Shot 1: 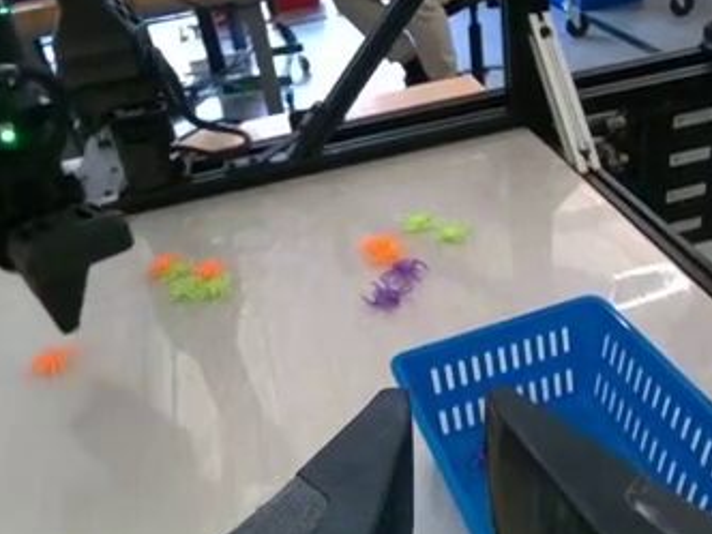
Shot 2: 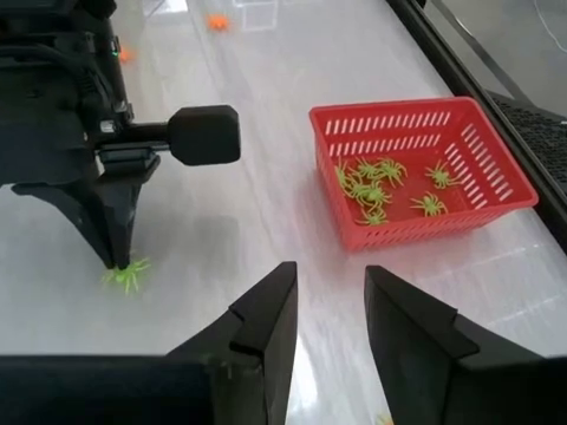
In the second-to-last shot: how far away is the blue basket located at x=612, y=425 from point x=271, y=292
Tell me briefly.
Just about 258 millimetres.
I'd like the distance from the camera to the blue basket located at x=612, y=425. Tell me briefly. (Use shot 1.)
Around 336 millimetres.
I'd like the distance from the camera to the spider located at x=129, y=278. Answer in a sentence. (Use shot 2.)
It's about 270 millimetres away.
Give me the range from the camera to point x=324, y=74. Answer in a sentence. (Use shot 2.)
That's 414 millimetres.
